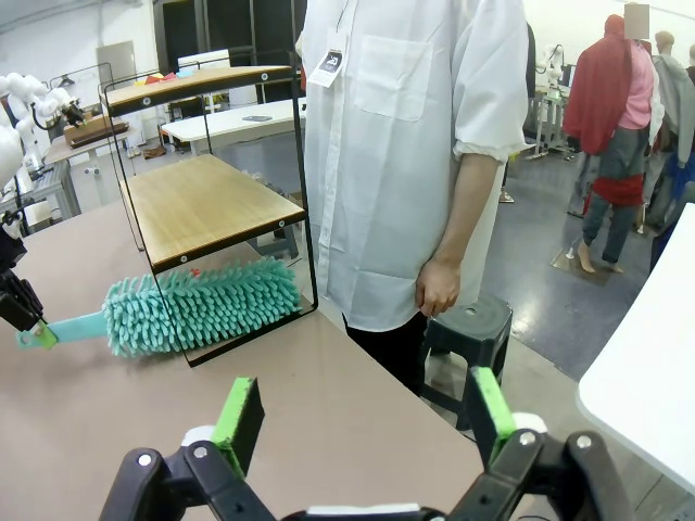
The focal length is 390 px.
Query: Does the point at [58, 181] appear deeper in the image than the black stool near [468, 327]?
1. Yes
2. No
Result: 1. Yes
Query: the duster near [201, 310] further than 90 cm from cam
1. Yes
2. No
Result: 2. No
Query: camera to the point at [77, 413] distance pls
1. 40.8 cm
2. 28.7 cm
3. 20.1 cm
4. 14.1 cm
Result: 1. 40.8 cm
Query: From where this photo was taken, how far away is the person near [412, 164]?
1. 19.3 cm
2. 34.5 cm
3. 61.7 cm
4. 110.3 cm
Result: 3. 61.7 cm
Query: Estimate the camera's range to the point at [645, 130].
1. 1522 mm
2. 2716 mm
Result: 1. 1522 mm
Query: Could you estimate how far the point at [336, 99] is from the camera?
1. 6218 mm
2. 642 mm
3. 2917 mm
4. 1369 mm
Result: 2. 642 mm
